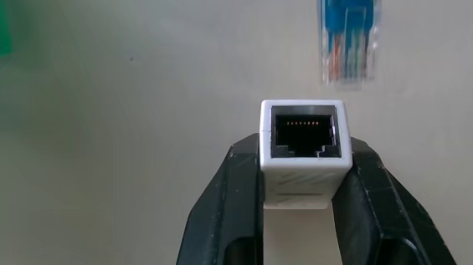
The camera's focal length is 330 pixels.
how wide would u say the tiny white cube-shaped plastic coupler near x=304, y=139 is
Maybe 2.2cm.
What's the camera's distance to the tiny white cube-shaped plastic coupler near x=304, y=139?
Depth: 8.4cm.
